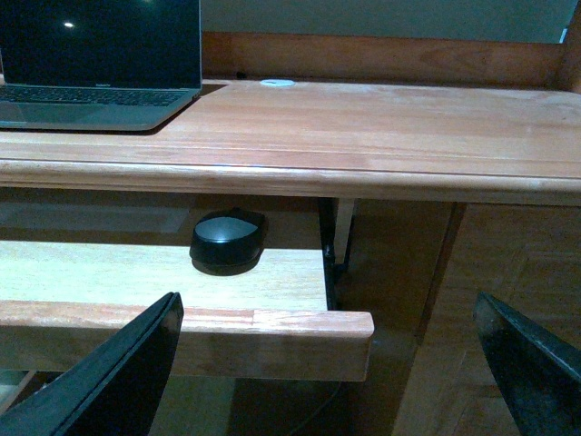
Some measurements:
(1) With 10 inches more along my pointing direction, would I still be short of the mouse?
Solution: No
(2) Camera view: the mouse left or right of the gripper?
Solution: Left
